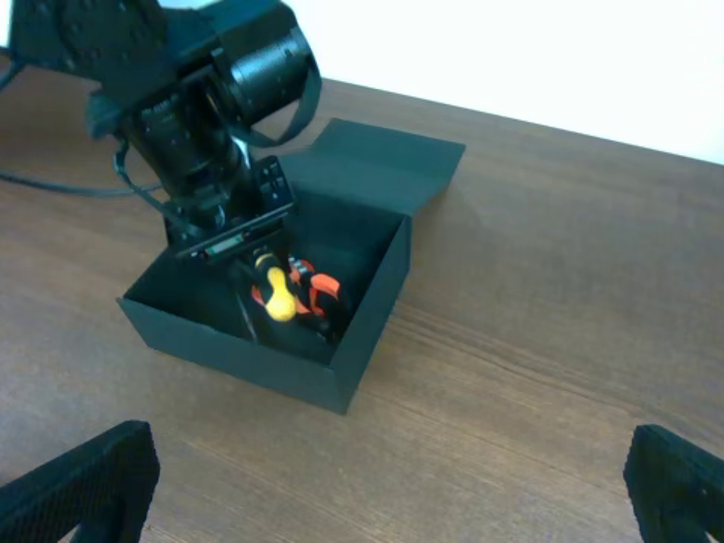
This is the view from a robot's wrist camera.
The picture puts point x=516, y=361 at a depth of 0.452m.
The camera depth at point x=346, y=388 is 0.416m.
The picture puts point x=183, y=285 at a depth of 0.497m.
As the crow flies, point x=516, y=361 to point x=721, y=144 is 0.445m.
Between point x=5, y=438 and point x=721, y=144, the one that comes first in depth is point x=5, y=438.
